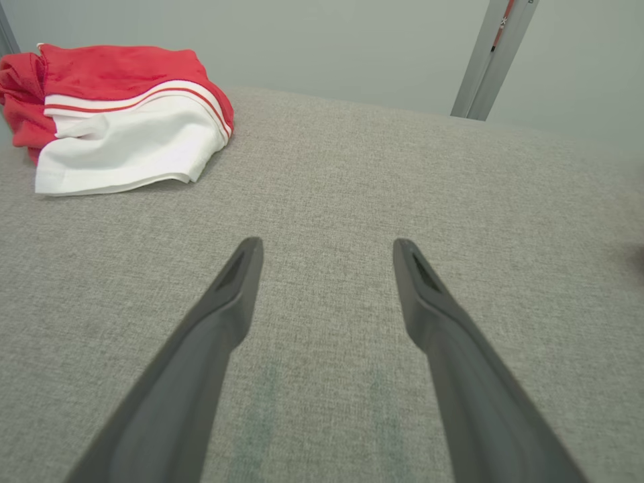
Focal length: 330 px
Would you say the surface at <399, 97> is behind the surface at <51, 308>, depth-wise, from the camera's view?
Yes

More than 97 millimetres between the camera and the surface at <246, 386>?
Yes

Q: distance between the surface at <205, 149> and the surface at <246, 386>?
168 millimetres

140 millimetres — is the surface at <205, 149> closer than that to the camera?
No

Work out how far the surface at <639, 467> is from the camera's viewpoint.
133 millimetres

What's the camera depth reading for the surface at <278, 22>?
590 millimetres

